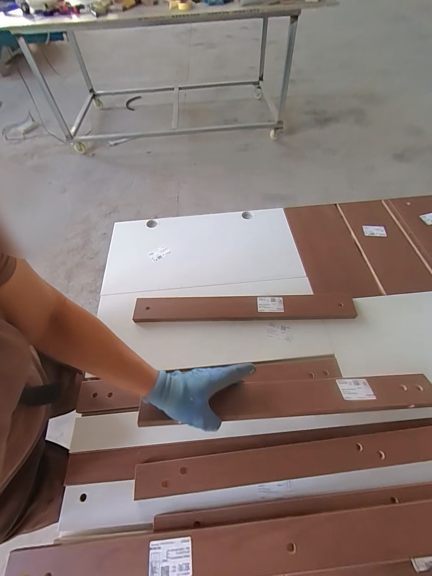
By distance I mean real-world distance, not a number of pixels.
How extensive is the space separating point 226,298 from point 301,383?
25.6 centimetres

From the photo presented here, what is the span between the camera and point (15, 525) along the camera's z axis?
1.572ft

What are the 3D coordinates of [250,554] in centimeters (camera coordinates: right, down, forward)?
(4.9, 37.9, 36.9)

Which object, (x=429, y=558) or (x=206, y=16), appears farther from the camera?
(x=206, y=16)

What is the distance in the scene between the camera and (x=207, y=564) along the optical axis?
0.37 metres

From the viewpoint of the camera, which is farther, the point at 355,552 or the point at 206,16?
the point at 206,16

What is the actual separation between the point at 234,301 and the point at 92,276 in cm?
137.2

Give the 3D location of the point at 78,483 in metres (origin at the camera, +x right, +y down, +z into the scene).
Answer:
(-0.240, 0.341, 0.454)

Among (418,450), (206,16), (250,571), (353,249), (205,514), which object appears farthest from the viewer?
(206,16)

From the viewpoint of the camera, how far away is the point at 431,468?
43.9 centimetres

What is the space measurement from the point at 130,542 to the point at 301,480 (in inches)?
11.14

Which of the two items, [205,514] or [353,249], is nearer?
[205,514]

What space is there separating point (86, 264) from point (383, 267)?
1666 mm

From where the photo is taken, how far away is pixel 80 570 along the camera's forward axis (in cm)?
37.2

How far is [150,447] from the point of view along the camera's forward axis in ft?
1.56

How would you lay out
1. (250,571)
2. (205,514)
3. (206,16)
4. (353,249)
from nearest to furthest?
(250,571) → (205,514) → (353,249) → (206,16)

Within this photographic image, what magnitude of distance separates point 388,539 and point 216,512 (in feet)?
0.83

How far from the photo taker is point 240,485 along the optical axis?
0.43m

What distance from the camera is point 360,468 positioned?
0.44 m

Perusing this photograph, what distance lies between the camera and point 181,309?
0.63 m

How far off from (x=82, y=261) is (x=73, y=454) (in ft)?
4.88

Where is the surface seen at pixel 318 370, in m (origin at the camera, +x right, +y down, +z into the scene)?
(0.218, 0.175, 0.553)

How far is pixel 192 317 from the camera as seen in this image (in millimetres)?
619
